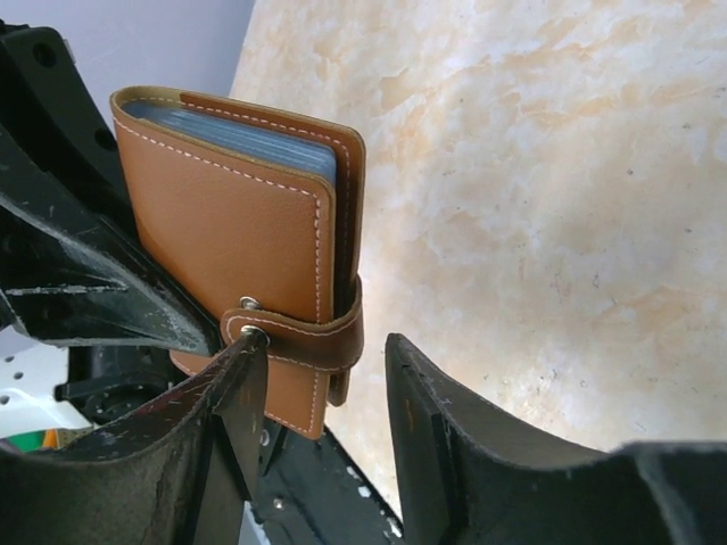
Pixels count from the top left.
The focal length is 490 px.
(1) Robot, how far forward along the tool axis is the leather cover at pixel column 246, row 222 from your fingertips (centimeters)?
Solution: 1.1 cm
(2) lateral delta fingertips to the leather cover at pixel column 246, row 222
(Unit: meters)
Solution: Left by 0.019 m
